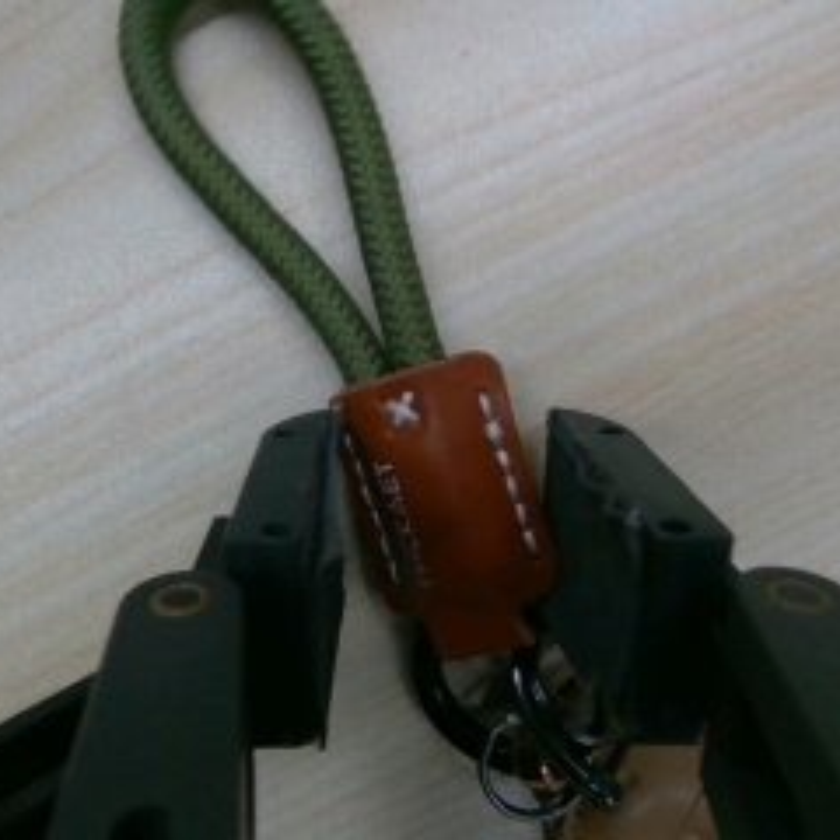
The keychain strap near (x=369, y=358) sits 10.3 cm from the camera.
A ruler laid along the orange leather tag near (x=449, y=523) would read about 3.4 cm.
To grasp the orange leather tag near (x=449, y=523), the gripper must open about 2.1 cm.
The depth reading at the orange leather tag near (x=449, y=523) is 8.5 cm.
